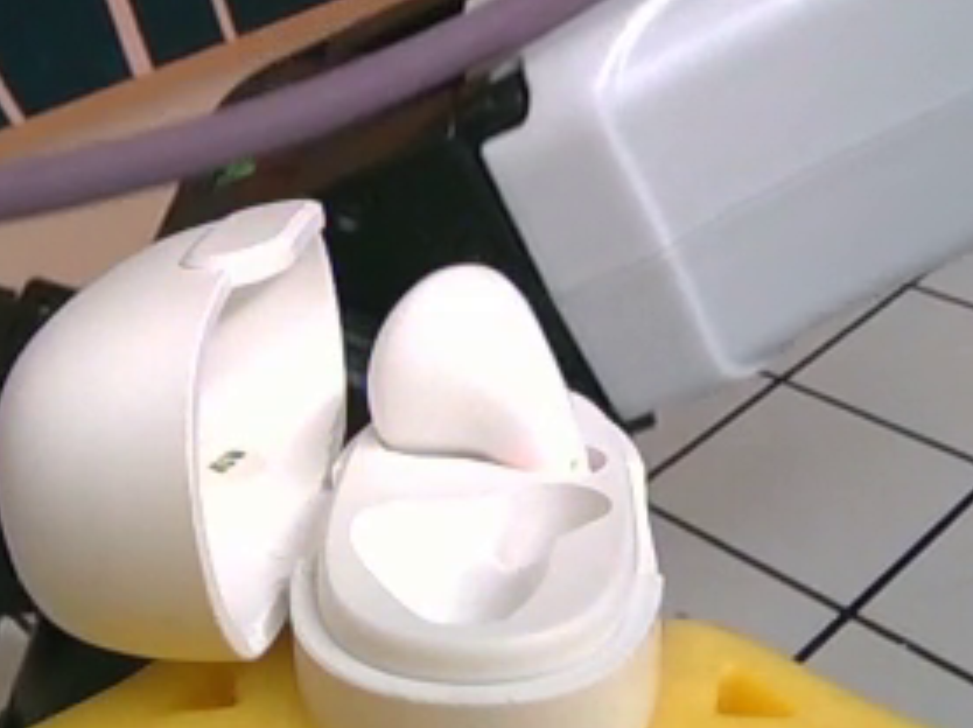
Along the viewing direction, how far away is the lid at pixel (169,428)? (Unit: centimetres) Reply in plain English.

I'd say 7.1 centimetres.

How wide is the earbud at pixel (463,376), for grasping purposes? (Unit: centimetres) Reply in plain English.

1.3 centimetres or so.

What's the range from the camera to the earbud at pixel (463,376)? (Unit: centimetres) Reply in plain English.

I'd say 9.0 centimetres.

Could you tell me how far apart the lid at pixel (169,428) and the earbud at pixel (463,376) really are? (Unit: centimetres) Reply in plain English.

approx 2.4 centimetres

